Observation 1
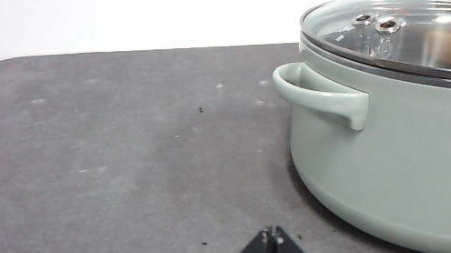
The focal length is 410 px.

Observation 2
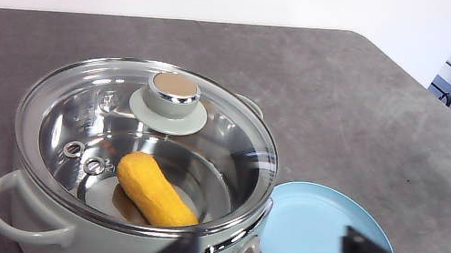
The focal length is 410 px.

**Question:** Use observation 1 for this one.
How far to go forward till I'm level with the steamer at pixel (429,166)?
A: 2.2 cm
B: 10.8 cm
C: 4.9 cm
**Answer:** B

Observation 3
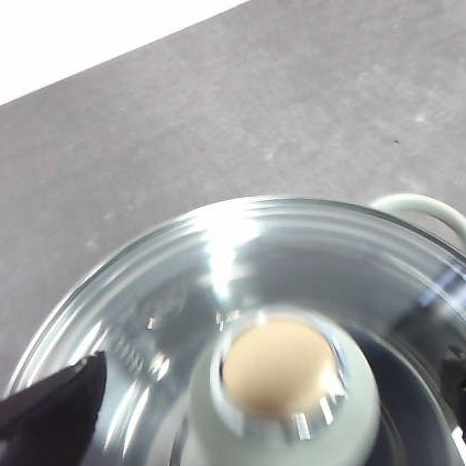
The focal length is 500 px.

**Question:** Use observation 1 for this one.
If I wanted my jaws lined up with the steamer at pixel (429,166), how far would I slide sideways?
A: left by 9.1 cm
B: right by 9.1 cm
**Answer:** B

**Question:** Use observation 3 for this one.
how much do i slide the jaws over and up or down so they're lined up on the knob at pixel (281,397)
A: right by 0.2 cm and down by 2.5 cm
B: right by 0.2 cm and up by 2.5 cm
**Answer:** A

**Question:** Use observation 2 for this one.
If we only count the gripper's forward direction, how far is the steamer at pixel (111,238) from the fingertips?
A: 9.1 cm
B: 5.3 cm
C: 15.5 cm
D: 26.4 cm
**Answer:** C

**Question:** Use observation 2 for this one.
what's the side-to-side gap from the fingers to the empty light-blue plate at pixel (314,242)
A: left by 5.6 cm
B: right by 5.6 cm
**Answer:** B

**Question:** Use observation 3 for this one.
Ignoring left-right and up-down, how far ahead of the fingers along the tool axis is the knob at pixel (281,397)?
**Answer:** 2.1 cm

